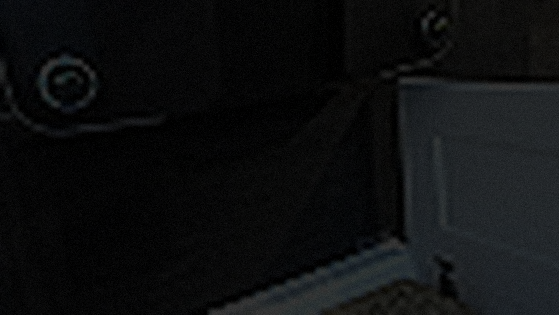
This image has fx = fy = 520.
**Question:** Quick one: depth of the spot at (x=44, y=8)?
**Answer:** 51.5 cm from the camera.

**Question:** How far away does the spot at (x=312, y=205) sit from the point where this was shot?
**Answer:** That's 107.4 cm.

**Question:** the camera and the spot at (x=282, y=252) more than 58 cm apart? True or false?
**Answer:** True.

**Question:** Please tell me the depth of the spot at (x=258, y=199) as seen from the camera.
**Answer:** It's about 100.7 cm away.

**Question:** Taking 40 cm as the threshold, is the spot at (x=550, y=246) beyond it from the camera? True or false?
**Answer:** True.

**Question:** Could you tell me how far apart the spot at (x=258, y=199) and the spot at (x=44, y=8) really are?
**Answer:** Just about 57.3 cm.

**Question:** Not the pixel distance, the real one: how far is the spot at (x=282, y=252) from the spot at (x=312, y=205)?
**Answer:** Looks like 11.3 cm.

